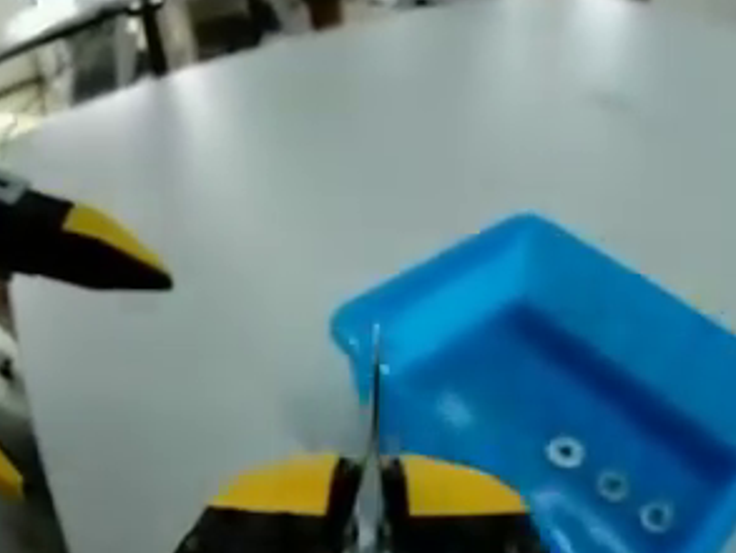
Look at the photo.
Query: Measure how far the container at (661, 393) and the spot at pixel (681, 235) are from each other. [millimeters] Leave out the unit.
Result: 153
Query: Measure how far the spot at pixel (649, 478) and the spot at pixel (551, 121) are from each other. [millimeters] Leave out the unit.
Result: 363
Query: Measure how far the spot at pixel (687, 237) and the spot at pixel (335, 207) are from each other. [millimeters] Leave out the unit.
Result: 250
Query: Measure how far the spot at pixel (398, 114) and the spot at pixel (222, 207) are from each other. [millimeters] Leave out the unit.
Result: 207
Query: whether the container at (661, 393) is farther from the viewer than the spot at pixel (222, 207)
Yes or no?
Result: no
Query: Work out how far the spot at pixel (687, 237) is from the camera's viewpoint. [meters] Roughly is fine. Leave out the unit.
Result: 0.32
